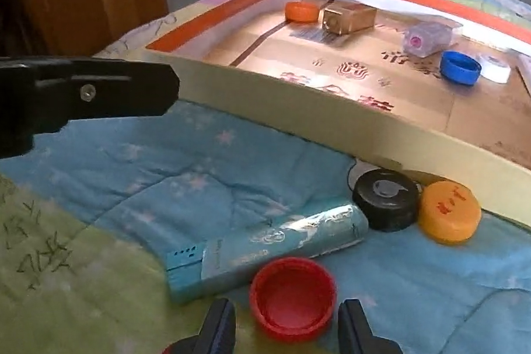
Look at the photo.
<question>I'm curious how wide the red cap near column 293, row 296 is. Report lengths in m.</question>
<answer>~0.030 metres</answer>
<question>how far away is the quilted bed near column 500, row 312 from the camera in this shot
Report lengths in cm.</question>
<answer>~12.6 centimetres</answer>
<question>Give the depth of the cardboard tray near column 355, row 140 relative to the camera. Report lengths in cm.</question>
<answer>~17.4 centimetres</answer>
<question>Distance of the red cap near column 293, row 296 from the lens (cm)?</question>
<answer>~12.8 centimetres</answer>
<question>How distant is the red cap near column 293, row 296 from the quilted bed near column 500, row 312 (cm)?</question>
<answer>~8.6 centimetres</answer>
